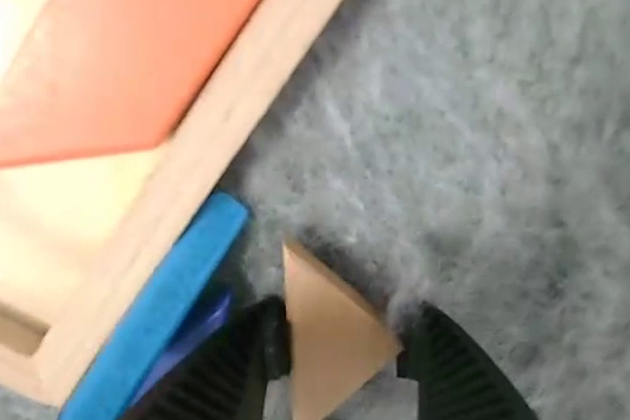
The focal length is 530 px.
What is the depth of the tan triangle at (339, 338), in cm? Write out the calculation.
Actual size: about 2.3 cm
Edge pixels: (291, 341), (396, 335)
Apparent size = sqrt((396 - 291)^2 + (341 - 335)^2) = 105 px
Depth = focal length * actual size / apparent size = 530 * 2.3 / 105 = 11.6 cm
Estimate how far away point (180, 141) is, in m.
0.097
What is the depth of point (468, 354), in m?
0.106
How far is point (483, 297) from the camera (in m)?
0.121
